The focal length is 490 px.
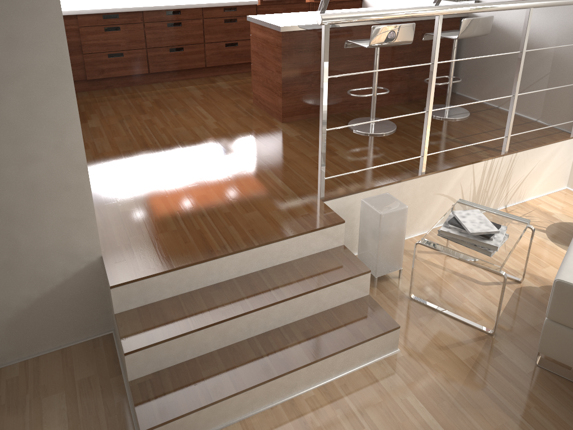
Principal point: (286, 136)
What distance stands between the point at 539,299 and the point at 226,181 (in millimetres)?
1903

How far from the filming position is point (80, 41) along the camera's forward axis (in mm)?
4732

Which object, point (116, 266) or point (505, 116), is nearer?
point (116, 266)

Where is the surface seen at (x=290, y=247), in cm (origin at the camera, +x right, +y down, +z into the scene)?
(2, 57, 250)

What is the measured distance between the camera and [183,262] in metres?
2.27

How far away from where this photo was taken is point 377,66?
3.77 m

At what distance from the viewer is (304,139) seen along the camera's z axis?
146 inches

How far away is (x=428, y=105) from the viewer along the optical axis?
2.99m

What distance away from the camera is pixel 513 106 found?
11.0ft

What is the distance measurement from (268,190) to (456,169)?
1289 millimetres

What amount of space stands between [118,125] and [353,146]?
1.91 m

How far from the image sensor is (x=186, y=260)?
2292 mm

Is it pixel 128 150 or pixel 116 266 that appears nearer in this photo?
pixel 116 266

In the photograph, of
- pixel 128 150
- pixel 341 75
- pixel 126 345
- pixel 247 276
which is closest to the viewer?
pixel 126 345

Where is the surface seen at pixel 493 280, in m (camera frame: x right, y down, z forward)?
(1.21, 0.84, 2.86)

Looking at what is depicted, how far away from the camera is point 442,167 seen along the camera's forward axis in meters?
3.25

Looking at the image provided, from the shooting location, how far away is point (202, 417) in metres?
1.93

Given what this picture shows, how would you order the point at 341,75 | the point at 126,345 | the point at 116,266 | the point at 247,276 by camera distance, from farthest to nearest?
1. the point at 341,75
2. the point at 247,276
3. the point at 116,266
4. the point at 126,345

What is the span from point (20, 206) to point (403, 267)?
2.10m

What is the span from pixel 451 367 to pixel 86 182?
6.13 ft

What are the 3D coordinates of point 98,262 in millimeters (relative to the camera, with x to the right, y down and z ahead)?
(-891, 597, 2327)

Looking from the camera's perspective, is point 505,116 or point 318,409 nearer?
point 318,409

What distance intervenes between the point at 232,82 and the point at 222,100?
0.67 metres
